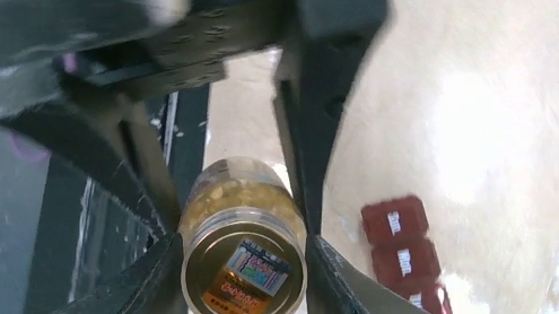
Input: What is the Euclidean distance from the gripper fingertips to the cap seen at (243, 275)?
Output: 1.4 centimetres
